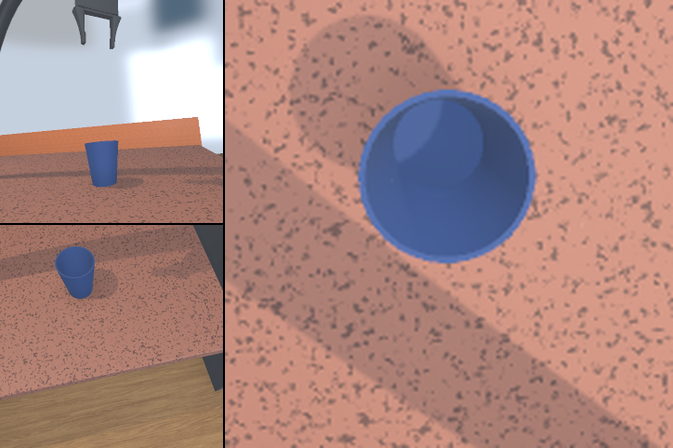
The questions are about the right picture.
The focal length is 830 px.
Looking through the camera, the cup seen at (446,175) is about 0.479 meters away.
Comparing the point at (465,231) with the point at (671,188), the object at greater depth is the point at (671,188).
The camera sees the point at (530,123) at a depth of 0.477 meters.
